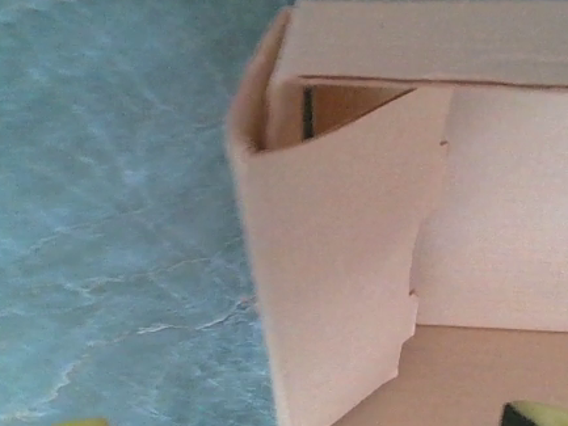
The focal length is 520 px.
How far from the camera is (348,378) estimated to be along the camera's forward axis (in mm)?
128

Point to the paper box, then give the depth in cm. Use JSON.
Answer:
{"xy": [566, 211], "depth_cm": 12.5}

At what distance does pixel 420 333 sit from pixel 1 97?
13.2 centimetres

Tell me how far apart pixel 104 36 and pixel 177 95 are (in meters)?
0.019

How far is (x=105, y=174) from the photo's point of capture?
136mm

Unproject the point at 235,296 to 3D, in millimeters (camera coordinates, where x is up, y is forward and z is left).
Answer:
(-27, 165, 15)

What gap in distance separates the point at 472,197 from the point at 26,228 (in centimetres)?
12.6

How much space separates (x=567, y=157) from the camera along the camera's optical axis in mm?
115

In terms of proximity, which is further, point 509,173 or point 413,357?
point 413,357

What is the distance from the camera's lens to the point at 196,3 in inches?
4.05

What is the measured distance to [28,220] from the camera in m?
0.152

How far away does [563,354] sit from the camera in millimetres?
152

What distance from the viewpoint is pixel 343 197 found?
0.278ft

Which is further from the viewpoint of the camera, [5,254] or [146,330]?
[146,330]

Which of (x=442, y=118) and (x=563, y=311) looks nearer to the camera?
(x=442, y=118)

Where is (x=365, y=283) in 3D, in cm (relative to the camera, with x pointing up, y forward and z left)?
(-1.5, 10.8, -1.7)

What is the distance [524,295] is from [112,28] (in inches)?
5.04

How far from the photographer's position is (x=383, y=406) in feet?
0.475
